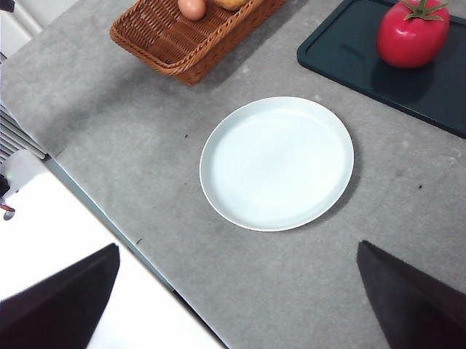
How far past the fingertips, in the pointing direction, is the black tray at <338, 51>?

38.8 centimeters.

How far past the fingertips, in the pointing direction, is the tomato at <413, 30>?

29.6 centimeters.

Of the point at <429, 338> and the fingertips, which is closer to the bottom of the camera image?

The point at <429, 338>.

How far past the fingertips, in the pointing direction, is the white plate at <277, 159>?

28.3 centimeters.

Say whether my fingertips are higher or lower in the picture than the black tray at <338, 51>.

Lower.

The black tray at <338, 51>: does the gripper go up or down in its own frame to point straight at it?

Up.

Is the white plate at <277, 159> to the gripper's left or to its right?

Right.

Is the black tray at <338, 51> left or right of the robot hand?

Right.

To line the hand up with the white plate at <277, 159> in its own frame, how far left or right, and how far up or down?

Right by 4.8 centimeters, down by 5.9 centimeters.

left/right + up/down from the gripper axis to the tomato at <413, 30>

Right by 19.4 centimeters, up by 8.8 centimeters.

